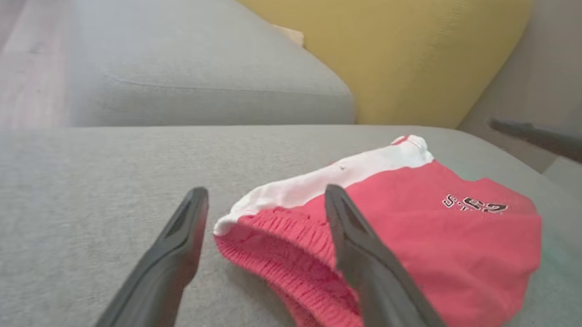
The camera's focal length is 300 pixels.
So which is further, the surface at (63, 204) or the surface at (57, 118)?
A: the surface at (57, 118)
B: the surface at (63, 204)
A

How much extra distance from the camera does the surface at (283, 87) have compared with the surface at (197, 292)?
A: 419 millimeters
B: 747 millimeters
A

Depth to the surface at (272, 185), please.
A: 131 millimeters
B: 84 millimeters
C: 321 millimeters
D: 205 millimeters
D

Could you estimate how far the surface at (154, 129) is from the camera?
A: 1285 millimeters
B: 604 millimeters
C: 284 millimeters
C

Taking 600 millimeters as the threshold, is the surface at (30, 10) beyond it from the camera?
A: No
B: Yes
B

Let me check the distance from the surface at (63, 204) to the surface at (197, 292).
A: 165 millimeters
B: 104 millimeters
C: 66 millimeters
B

